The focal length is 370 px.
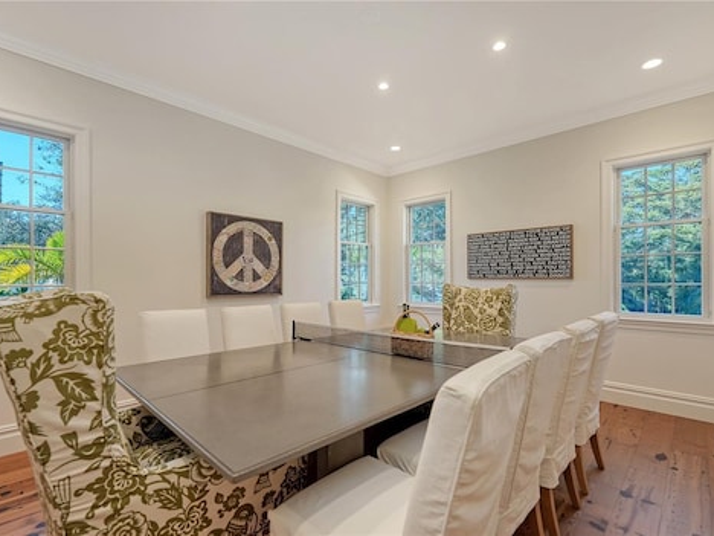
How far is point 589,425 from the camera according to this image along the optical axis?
2.01m

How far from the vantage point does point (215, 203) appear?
12.0 feet

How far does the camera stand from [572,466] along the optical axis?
1976 millimetres

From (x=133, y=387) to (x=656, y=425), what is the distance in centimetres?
381

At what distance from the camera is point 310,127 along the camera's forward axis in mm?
4103

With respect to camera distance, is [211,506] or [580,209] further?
[580,209]

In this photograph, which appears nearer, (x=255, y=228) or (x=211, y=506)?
(x=211, y=506)

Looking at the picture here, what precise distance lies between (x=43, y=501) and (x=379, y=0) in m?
2.80

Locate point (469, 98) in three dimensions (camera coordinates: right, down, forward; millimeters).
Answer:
(1048, -1582, 3426)

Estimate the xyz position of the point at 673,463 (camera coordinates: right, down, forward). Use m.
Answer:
(2.08, 1.28, 2.42)

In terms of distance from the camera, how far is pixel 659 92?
129 inches

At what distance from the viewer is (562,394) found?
1572 mm

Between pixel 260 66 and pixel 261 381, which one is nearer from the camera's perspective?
pixel 261 381

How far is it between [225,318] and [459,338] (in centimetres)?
175

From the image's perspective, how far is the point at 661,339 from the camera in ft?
10.9

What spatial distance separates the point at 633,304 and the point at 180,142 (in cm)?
460

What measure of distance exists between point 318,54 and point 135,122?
1716mm

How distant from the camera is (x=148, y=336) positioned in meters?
2.27

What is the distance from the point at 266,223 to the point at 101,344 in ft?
10.0

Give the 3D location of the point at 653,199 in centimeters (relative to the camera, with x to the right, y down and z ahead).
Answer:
(281, -65, 348)

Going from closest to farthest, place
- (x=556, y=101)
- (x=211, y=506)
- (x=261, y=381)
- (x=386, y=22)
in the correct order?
(x=211, y=506) < (x=261, y=381) < (x=386, y=22) < (x=556, y=101)

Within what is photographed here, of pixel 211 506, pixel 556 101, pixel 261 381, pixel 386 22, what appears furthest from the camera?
pixel 556 101

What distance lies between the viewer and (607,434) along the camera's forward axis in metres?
2.87
